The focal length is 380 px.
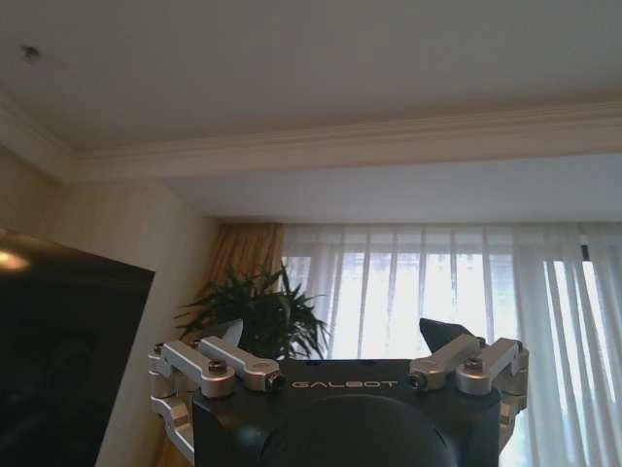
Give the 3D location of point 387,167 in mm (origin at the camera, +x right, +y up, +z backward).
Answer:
(370, 342, -1891)

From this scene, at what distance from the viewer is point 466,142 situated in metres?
1.778

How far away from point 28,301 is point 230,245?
4.444ft

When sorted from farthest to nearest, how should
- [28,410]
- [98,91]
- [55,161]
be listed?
[55,161]
[98,91]
[28,410]

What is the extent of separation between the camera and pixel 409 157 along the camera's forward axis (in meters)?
1.842

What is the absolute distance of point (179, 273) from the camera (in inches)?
98.44

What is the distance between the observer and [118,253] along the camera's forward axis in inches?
85.14

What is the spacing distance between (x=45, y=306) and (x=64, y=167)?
1216 millimetres

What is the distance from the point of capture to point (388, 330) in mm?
2385

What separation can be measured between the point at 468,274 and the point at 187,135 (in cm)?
192.5

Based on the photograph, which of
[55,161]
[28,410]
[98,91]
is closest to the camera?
[28,410]

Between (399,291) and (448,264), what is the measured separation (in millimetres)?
359

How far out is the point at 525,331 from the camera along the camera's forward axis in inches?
85.84

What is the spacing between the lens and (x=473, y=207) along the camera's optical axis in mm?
2183

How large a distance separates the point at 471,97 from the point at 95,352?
205.8cm

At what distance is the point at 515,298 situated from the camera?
227.2cm

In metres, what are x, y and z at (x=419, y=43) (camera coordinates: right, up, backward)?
(0.419, 0.759, -1.491)

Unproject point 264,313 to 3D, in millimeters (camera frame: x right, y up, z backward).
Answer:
(-217, -348, -1739)

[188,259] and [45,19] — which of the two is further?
[188,259]

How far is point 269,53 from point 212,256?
1609mm

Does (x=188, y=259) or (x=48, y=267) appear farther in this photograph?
(x=188, y=259)

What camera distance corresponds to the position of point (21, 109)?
221.2cm

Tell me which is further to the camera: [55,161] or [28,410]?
[55,161]
